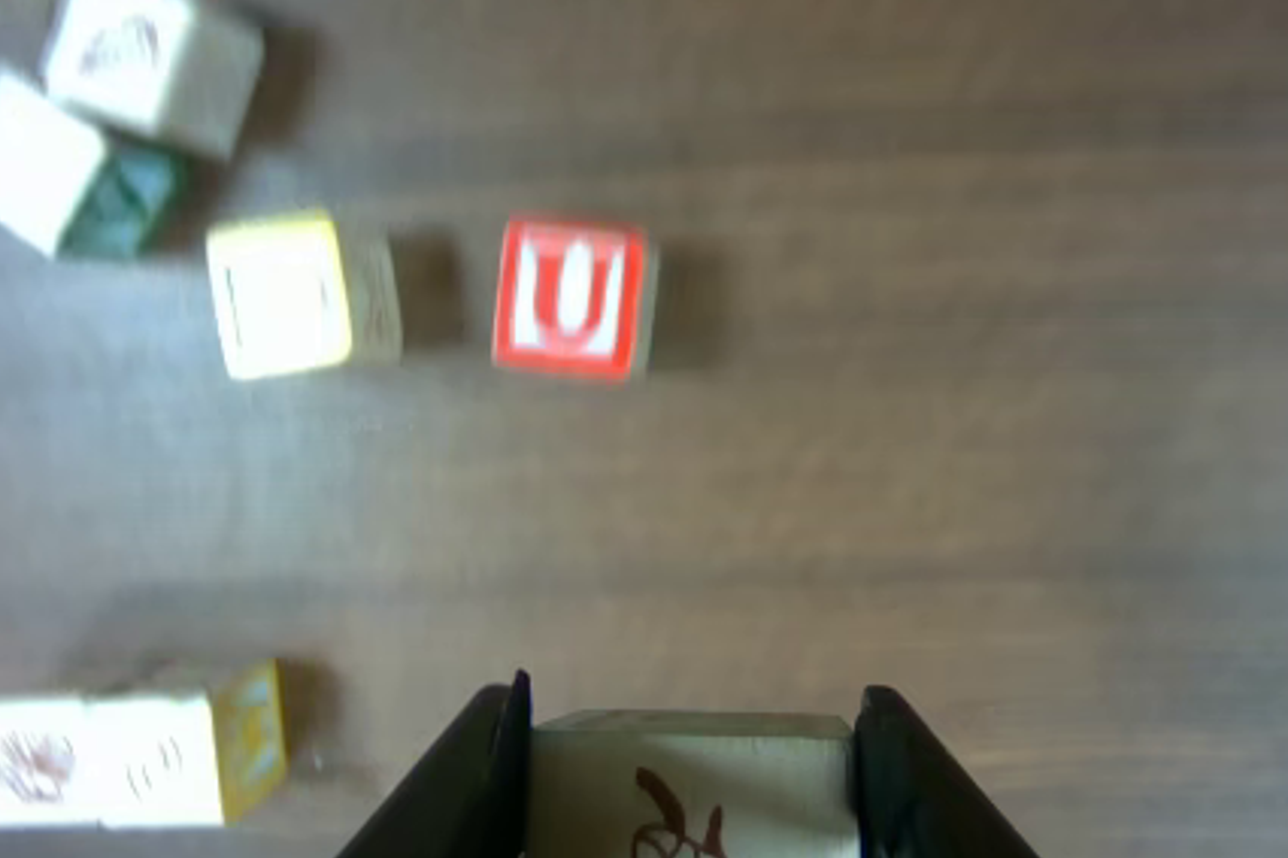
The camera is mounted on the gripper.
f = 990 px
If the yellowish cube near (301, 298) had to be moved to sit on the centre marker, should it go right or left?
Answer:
Right.
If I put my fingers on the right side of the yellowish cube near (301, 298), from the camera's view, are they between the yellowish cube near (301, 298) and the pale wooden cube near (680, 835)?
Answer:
Yes.
